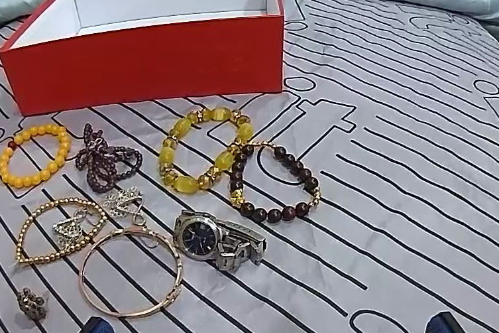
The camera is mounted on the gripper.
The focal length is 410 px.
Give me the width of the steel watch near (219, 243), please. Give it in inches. It's about 1.0 inches across.
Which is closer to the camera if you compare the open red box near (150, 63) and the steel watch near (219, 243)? The steel watch sits closer.
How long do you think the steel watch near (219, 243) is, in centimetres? Somewhere around 5.1 centimetres.
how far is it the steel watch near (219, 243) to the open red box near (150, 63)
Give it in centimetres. Roughly 16.1 centimetres in a straight line.
